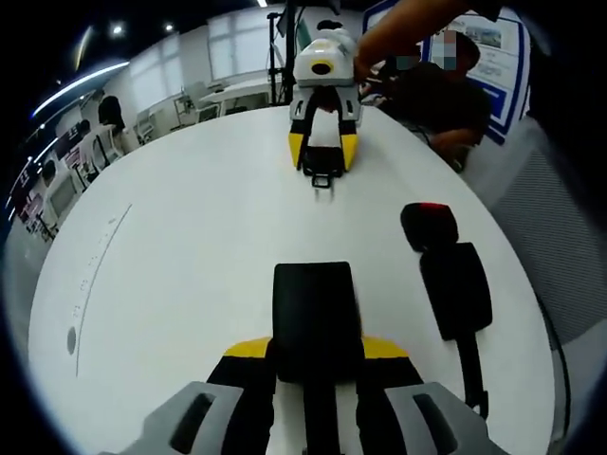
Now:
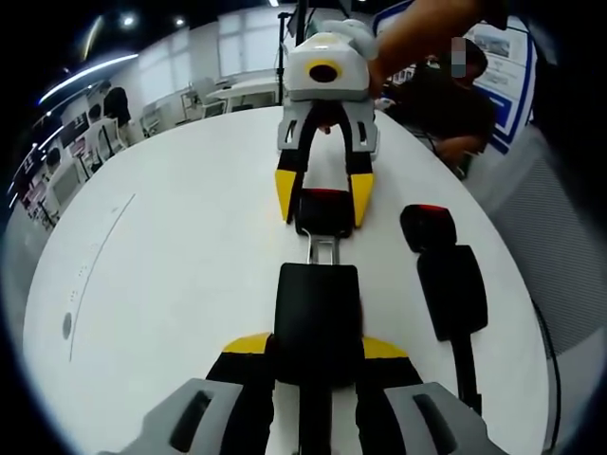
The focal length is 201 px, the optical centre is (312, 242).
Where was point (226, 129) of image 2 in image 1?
[222, 132]
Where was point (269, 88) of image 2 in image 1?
[262, 89]
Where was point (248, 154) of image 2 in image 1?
[242, 157]
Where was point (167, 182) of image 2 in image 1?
[162, 189]
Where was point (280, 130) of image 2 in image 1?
moved
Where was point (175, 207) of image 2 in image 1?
[172, 214]
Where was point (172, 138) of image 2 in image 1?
[168, 144]
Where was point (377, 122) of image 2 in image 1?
[371, 119]
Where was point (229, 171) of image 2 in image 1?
[224, 175]
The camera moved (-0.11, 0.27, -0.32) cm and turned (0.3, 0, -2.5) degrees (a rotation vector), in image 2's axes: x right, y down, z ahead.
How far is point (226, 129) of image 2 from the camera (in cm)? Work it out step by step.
In image 1: (222, 132)
Lens distortion: too large to triangulate
Estimated depth ~ 39.7 cm
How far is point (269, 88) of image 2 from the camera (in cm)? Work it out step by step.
In image 1: (262, 89)
Lens distortion: too large to triangulate
Estimated depth ~ 136.4 cm
